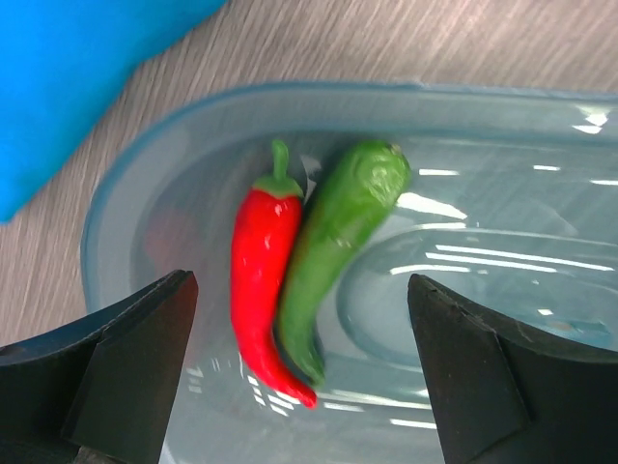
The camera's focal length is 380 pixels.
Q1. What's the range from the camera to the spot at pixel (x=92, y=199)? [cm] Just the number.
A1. 20.2

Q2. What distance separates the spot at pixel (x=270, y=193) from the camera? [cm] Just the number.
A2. 15.9

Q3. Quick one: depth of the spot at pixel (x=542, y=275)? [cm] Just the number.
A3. 19.7

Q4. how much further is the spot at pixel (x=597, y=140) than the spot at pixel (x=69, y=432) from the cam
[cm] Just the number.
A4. 9.3

